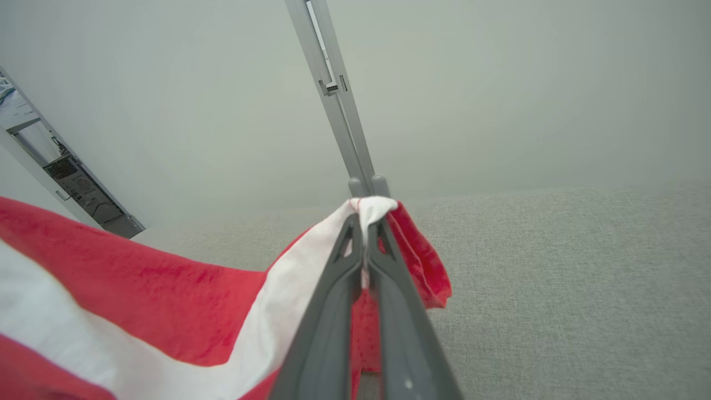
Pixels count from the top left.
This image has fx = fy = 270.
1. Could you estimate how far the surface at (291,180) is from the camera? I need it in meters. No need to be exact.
0.81 meters.
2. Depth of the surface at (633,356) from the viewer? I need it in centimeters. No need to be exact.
18 centimeters.
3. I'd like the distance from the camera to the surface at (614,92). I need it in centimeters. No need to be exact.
50 centimeters.
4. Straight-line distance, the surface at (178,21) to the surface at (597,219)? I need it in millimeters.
839 millimeters.
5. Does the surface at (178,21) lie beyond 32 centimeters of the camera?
Yep.
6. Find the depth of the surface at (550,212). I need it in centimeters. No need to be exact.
31 centimeters.
